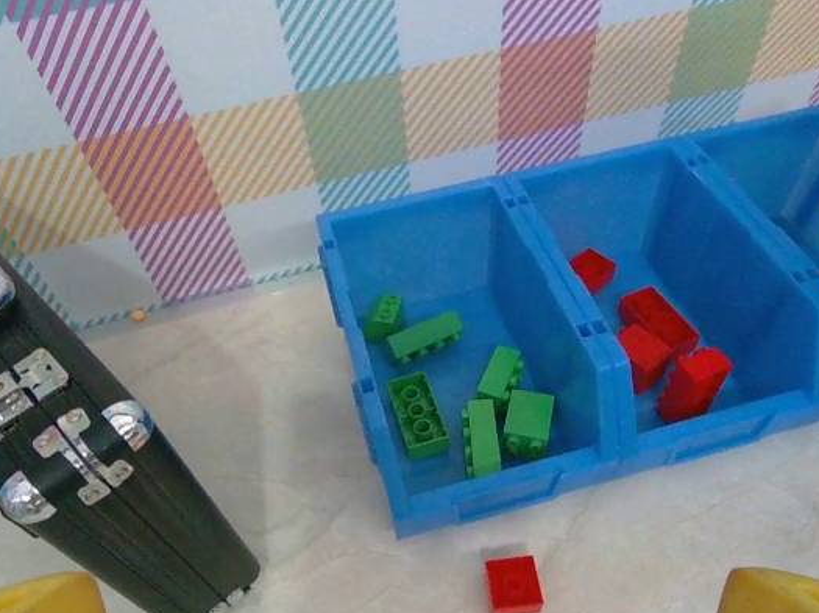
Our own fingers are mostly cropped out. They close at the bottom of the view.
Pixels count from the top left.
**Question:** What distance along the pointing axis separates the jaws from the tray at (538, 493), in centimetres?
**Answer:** 26.8 centimetres

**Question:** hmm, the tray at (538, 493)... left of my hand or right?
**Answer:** right

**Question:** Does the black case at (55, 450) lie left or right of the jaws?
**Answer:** left

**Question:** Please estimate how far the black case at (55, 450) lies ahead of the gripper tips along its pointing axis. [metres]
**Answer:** 0.137 metres

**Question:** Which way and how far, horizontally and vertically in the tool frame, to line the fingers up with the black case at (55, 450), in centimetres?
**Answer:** left: 14.0 centimetres, down: 6.2 centimetres

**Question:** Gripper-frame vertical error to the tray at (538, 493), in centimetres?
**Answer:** down: 18.2 centimetres

